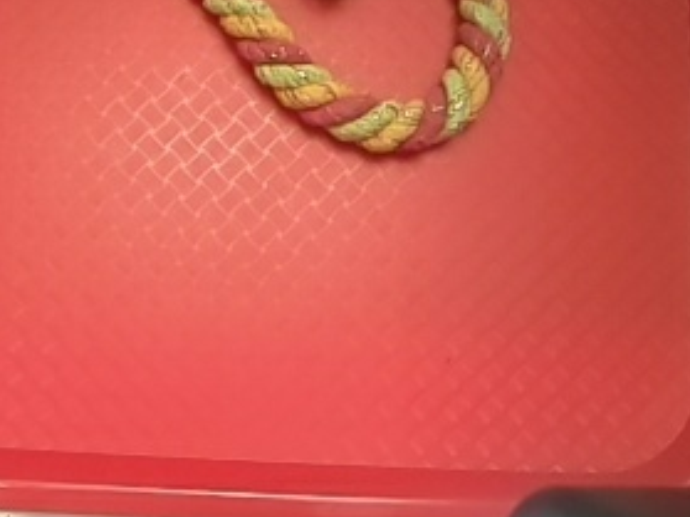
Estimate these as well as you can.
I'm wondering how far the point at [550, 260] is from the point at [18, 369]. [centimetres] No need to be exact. 19 cm.
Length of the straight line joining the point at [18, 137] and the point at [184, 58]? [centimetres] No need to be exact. 7 cm.
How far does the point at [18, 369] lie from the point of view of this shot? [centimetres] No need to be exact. 27 cm.
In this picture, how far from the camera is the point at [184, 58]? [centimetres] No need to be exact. 29 cm.
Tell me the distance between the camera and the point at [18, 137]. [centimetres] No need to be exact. 28 cm.
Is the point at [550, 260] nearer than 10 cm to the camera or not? No.
